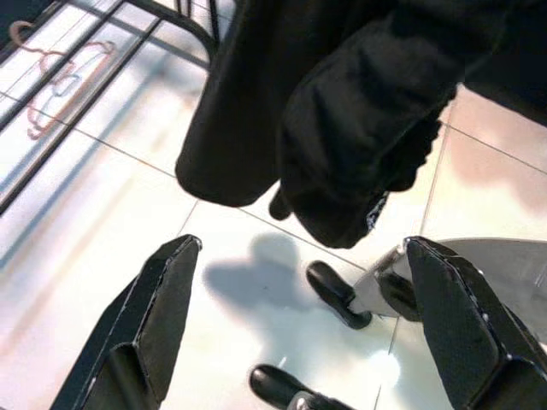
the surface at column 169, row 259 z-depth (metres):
0.09
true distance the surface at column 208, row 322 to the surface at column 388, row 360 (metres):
0.40
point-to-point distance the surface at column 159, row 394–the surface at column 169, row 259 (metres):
0.03
